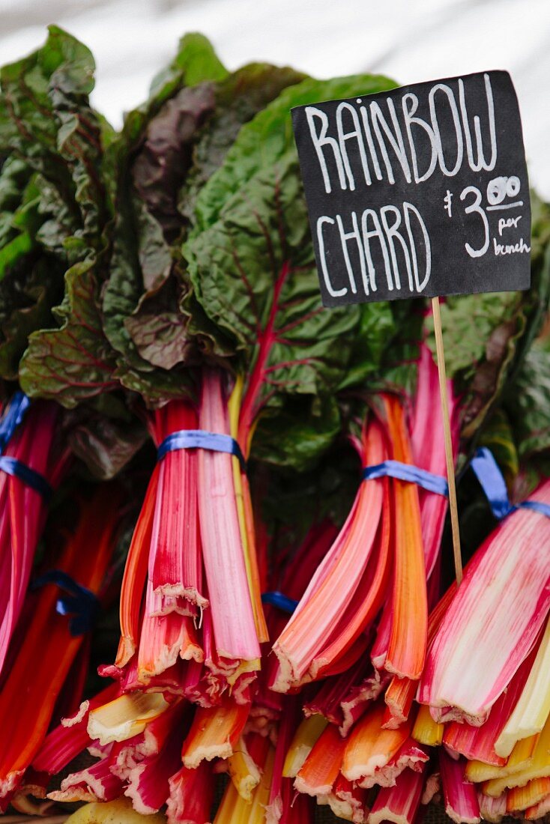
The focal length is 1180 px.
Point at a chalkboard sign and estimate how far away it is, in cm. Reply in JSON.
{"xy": [417, 189], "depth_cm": 62.1}
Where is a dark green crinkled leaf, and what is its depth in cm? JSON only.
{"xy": [167, 219], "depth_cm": 74.1}
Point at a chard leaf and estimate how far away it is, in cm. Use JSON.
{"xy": [272, 267], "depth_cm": 71.7}
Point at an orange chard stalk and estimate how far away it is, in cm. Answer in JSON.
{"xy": [407, 560], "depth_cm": 64.7}
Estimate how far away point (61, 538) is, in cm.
75.7
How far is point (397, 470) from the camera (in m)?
0.689
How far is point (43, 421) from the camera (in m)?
0.735
